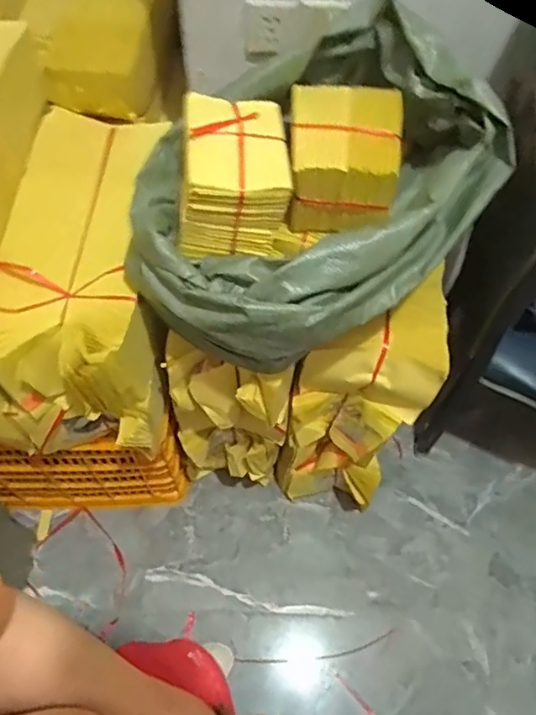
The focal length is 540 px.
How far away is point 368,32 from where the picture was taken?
2.424 feet

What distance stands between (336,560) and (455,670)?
0.355 metres

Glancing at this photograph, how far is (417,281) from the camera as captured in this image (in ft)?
2.437

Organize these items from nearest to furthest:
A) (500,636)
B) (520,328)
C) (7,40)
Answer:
(7,40)
(520,328)
(500,636)

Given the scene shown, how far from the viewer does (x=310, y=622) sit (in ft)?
4.294

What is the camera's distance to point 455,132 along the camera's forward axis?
2.498 feet

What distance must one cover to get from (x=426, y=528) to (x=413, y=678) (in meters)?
0.341

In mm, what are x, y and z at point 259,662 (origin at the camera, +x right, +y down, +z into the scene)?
(-21, 715, 1265)

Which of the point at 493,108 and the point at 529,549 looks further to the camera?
the point at 529,549

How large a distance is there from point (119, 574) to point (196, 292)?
95.7 centimetres

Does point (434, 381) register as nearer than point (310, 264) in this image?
No

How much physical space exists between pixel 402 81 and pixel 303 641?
1.195 m

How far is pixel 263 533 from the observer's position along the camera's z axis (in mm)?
1380

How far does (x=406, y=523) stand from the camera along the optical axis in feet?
4.663

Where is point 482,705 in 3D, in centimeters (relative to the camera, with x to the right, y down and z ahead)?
(48.6, 78.7, 121.8)

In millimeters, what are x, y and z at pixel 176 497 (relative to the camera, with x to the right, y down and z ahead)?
(-242, 369, 1419)

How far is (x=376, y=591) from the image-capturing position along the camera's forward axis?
132.0 cm

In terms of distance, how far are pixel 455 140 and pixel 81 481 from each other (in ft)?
3.445

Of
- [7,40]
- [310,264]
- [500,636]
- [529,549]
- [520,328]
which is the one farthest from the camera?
[529,549]

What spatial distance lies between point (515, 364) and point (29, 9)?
48.50 inches

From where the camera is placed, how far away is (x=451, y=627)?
131.2 cm

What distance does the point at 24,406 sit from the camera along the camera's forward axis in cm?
88.3
